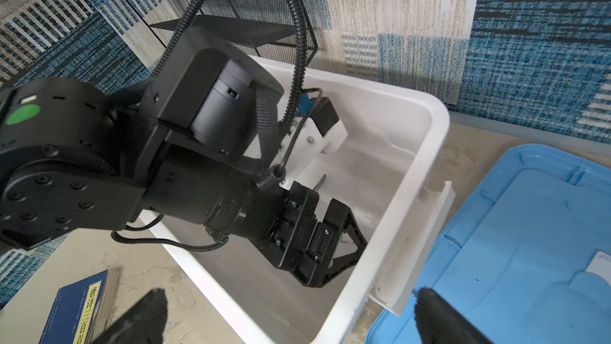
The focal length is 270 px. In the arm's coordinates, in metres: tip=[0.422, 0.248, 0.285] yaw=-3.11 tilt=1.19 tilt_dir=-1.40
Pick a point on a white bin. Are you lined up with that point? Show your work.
White bin: at (410, 113)
Where the gripper would land if it went straight down: (338, 343)
Gap right in the picture ≈ 0.089 m
Gap up in the picture ≈ 0.168 m
Picture right, in the arm's axes = (cos(yaw), sin(yaw)) = (cos(-3.11), sin(-3.11)) = (-1.000, -0.032)
Picture up, in the arm's axes = (-sin(yaw), cos(yaw)) = (0.032, -1.000)
Move = gap right × picture right + gap up × picture up = 0.089 × (-1.000, -0.032) + 0.168 × (0.032, -1.000) = (-0.084, -0.171) m
Target = tip + move = (0.422, 0.248) + (-0.084, -0.171) = (0.338, 0.077) m
Distance to move = √((-0.084)² + (-0.171)²) = 0.191 m
Lined up (within 0.02 m)? 0.191 ≥ 0.02, so no
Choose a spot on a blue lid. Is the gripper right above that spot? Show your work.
Blue lid: at (551, 209)
Where the gripper would land if it went straight down: (338, 343)
Gap right in the picture ≈ 0.232 m
Gap up in the picture ≈ 0.127 m
Picture right, in the arm's axes = (cos(yaw), sin(yaw)) = (cos(-3.11), sin(-3.11)) = (-1.000, -0.032)
Picture up, in the arm's axes = (-sin(yaw), cos(yaw)) = (0.032, -1.000)
Move = gap right × picture right + gap up × picture up = 0.232 × (-1.000, -0.032) + 0.127 × (0.032, -1.000) = (-0.228, -0.134) m
Target = tip + move = (0.422, 0.248) + (-0.228, -0.134) = (0.194, 0.114) m
Distance to move = √((-0.228)² + (-0.134)²) = 0.264 m
Lined up (within 0.02 m)? 0.264 ≥ 0.02, so no
